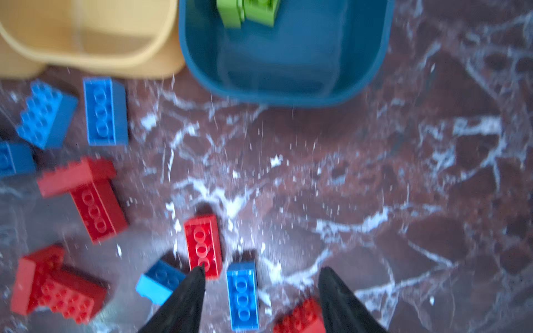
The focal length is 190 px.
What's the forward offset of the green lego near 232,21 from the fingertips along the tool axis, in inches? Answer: Approx. 7.1 in.
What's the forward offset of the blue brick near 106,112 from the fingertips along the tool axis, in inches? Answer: Approx. 5.8 in.
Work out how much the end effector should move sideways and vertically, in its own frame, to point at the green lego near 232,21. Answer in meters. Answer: Move the gripper 0.026 m to the left and 0.128 m up.
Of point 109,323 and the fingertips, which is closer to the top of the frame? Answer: The fingertips are nearer the top of the frame than point 109,323.
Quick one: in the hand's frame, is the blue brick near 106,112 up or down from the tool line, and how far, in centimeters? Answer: Go 4.6 cm up.
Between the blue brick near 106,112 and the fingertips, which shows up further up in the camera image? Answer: The blue brick near 106,112 is further up in the camera image.
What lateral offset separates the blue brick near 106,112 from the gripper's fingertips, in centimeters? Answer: Close to 16.4 cm to the left.
